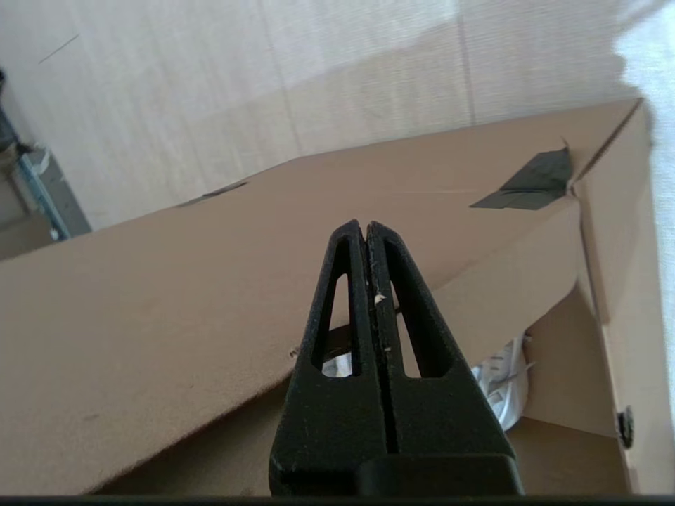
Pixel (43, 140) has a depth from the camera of 1.03 m.
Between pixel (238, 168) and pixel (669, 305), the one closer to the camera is pixel (669, 305).
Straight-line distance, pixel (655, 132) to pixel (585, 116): 0.05 m.
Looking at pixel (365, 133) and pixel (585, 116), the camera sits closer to pixel (585, 116).
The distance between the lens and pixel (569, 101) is 0.32 m.
